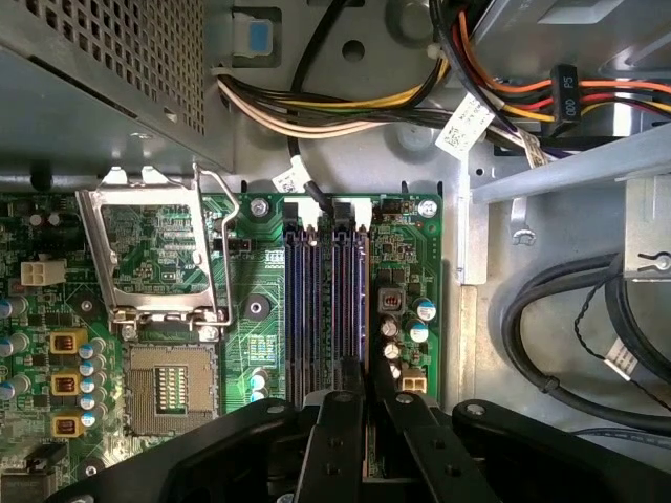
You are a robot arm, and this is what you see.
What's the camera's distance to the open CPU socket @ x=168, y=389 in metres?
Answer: The depth is 0.181 meters.
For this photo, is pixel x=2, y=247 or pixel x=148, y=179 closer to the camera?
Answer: It looks like pixel x=148, y=179 is nearer.
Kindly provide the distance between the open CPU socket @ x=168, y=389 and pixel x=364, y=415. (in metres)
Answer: My estimate is 0.105 meters.
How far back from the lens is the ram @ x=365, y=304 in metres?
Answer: Roughly 0.159 meters.
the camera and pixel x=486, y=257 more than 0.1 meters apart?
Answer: yes
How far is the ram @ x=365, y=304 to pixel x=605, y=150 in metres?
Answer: roughly 0.095 meters
